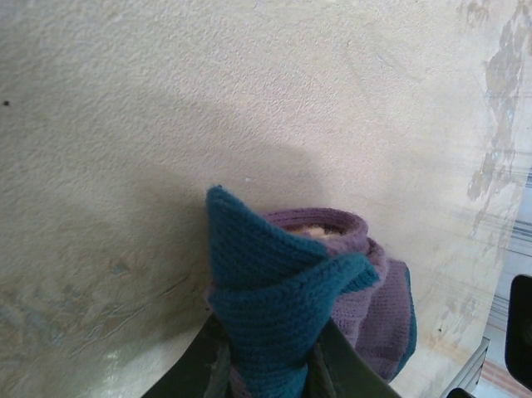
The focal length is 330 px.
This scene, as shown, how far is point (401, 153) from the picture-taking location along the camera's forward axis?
0.523 feet

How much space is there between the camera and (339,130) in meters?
0.123

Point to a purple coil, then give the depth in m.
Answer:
(333, 228), 0.101 m

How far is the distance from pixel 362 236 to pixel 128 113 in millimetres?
69

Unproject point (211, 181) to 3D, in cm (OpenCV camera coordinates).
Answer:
(-1.4, -0.4, 9.0)

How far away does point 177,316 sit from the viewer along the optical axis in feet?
0.304

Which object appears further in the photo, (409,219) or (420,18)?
(409,219)

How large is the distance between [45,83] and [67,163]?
0.051ft

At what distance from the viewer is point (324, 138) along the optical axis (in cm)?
11.8

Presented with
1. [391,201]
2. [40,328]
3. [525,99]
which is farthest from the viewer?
[525,99]

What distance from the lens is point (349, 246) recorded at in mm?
86

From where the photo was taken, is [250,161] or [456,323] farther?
[456,323]

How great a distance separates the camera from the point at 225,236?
7.0cm

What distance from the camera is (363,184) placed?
143mm

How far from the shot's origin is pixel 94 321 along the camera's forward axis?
77 mm

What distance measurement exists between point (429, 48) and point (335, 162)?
83 mm

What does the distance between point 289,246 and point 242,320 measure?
0.018m

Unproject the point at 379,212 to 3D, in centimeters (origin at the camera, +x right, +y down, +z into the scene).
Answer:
(5.7, 0.8, 15.9)
